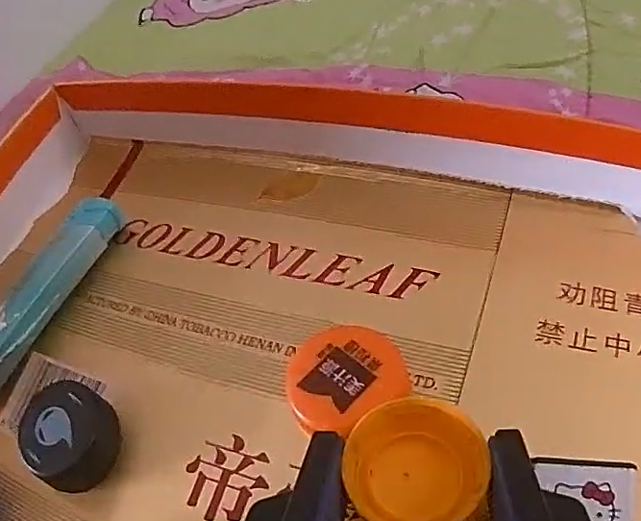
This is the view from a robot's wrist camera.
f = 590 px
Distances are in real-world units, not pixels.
Checking: how far is pixel (56, 380) from pixel (347, 342)? Roughly is fine.
I get 0.10 meters.
From where the camera stands, is pixel (347, 342) or pixel (55, 199) closer?
Looks like pixel (347, 342).
Tell me how far into the scene pixel (83, 360) sits, measured from the camera. Roughly is fine.
I'd estimate 0.17 meters.
Tell me the distance from the camera to pixel (351, 357). Roughly is fine.
About 0.14 meters.
distance from camera to pixel (56, 380)? Roughly is fine.
It's roughly 0.17 meters from the lens.
